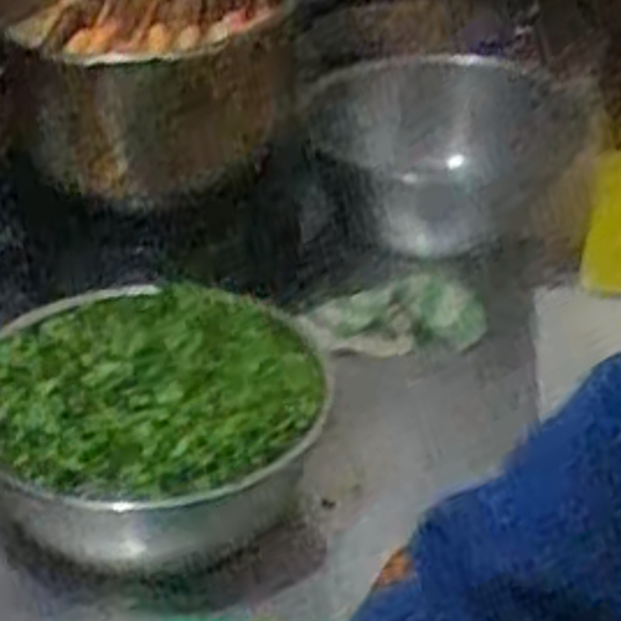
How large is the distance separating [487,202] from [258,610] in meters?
0.628

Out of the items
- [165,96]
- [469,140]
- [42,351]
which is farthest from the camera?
[469,140]

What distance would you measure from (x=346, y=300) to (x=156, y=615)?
42.0 centimetres

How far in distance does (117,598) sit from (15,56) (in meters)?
0.488

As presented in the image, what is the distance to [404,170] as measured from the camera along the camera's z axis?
4.476 ft

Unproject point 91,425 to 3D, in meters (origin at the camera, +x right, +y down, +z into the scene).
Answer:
(-0.162, 0.084, 0.948)

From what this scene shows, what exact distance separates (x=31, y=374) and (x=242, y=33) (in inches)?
15.64

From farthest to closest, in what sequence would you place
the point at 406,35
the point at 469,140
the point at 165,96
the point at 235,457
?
1. the point at 406,35
2. the point at 469,140
3. the point at 165,96
4. the point at 235,457

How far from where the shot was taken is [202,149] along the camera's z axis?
1.320 meters

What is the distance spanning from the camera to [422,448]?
129.2 centimetres

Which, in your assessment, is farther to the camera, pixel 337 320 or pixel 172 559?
pixel 337 320

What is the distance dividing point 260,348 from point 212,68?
31.3 centimetres

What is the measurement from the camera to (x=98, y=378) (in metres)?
0.991

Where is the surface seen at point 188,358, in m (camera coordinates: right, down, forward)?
(-0.095, 0.037, 1.014)

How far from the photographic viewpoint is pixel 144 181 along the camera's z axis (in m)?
1.319

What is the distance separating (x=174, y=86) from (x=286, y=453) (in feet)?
1.382

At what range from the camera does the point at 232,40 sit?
4.040 ft

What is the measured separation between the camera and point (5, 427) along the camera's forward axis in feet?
3.117

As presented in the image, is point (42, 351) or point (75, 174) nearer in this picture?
point (42, 351)

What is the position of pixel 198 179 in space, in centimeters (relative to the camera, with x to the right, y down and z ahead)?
(-11.5, -13.2, 134.2)

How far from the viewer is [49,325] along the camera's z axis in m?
1.068

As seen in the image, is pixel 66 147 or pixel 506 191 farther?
pixel 506 191

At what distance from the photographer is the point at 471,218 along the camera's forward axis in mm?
1437
